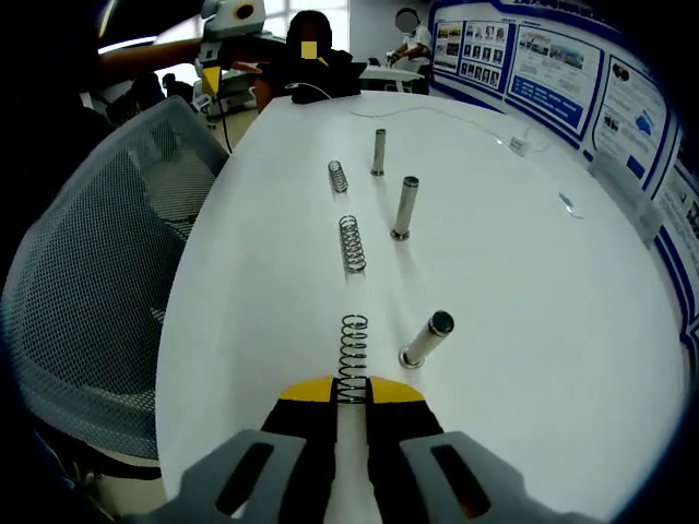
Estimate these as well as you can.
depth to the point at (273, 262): 7.2 inches
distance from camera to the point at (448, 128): 16.2 inches
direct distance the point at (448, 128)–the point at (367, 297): 18.2 inches
